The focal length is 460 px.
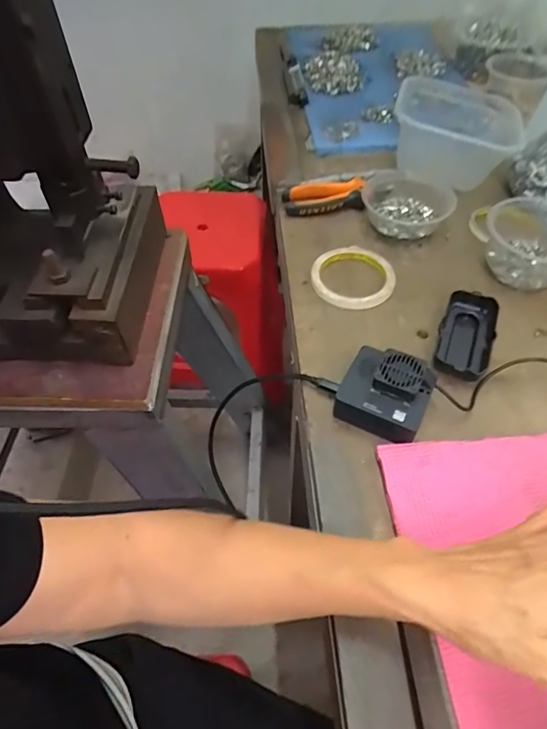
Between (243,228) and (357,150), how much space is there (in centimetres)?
39.2

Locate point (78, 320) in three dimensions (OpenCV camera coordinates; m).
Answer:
(-0.199, -0.045, 0.464)

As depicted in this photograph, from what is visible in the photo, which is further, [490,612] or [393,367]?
[393,367]

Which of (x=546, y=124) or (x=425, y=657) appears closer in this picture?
(x=425, y=657)

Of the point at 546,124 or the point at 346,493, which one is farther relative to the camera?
the point at 546,124

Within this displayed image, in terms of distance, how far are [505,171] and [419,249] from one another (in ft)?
0.583

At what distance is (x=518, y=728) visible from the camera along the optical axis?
0.951ft

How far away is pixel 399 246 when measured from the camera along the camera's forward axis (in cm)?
57.7

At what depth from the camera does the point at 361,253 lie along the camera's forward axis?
1.839 feet

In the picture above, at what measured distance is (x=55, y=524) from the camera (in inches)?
9.65

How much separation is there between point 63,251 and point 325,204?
32.9 centimetres

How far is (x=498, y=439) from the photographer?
0.407 meters

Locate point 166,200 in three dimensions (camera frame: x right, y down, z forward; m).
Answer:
(-0.240, -0.367, 1.022)

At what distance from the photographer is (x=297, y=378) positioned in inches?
18.26

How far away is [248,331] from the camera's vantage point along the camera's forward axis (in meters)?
1.119

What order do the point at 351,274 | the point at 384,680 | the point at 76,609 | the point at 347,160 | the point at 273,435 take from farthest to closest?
the point at 273,435 > the point at 347,160 > the point at 351,274 > the point at 384,680 > the point at 76,609

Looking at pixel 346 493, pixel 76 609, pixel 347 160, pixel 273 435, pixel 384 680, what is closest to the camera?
pixel 76 609

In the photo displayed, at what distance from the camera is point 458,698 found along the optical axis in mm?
298

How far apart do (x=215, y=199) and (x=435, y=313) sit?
67.4cm

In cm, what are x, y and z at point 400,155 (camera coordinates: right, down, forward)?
(18.7, -30.7, 66.9)

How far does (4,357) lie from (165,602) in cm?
35.1

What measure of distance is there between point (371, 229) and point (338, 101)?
37.1 cm

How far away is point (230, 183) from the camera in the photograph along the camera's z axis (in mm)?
1424
